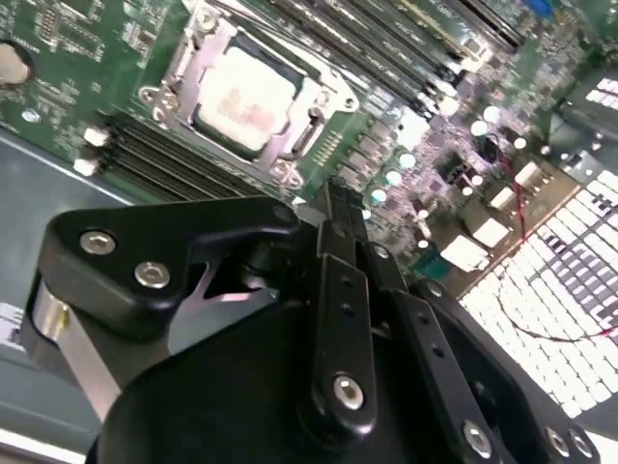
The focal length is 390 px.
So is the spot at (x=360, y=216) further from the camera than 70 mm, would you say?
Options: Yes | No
Yes
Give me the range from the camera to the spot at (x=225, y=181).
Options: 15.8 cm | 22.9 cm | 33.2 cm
22.9 cm
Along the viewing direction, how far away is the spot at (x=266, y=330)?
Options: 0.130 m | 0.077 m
0.077 m
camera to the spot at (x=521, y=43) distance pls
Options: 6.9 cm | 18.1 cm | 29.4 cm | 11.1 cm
18.1 cm
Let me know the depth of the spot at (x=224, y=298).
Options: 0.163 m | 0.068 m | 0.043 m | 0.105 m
0.105 m
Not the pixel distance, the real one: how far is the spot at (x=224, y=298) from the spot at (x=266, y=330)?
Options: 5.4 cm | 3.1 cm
3.1 cm
